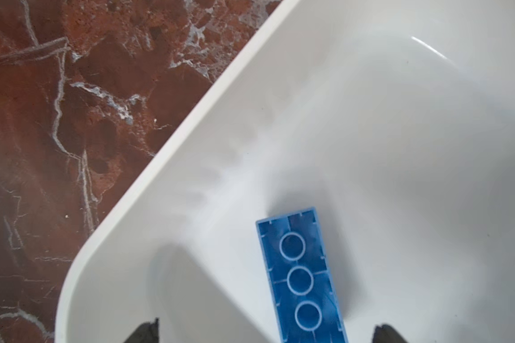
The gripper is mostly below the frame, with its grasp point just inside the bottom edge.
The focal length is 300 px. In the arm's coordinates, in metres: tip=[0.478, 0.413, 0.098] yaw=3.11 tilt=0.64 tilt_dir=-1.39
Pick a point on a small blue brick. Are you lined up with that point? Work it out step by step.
Small blue brick: pixel (291, 238)
Going straight down, the gripper lands at: (281, 292)
Error right in the picture ~ 0.005 m
Error up in the picture ~ 0.025 m
Picture right, in the arm's axes = (cos(yaw), sin(yaw)) = (cos(3.11), sin(3.11)) = (-1.000, 0.032)
Picture up, in the arm's axes = (-sin(yaw), cos(yaw)) = (-0.032, -1.000)
Move = error right * picture right + error up * picture up = 0.005 * (-1.000, 0.032) + 0.025 * (-0.032, -1.000) = (-0.006, -0.025) m
Goal = tip + move = (0.478, 0.413) + (-0.006, -0.025) = (0.472, 0.388) m
Distance to move = sqrt((-0.006)**2 + (-0.025)**2) = 0.026 m
Lined up (within 0.02 m)? 0.026 >= 0.02, so no
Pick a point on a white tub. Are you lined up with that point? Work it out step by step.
White tub: pixel (452, 96)
Going straight down, the gripper lands at: (281, 292)
Error right in the picture ~ 0.095 m
Error up in the picture ~ 0.098 m
Picture right, in the arm's axes = (cos(yaw), sin(yaw)) = (cos(3.11), sin(3.11)) = (-1.000, 0.032)
Picture up, in the arm's axes = (-sin(yaw), cos(yaw)) = (-0.032, -1.000)
Move = error right * picture right + error up * picture up = 0.095 * (-1.000, 0.032) + 0.098 * (-0.032, -1.000) = (-0.098, -0.095) m
Goal = tip + move = (0.478, 0.413) + (-0.098, -0.095) = (0.380, 0.318) m
Distance to move = sqrt((-0.098)**2 + (-0.095)**2) = 0.136 m
Lined up (within 0.02 m)? 0.136 >= 0.02, so no
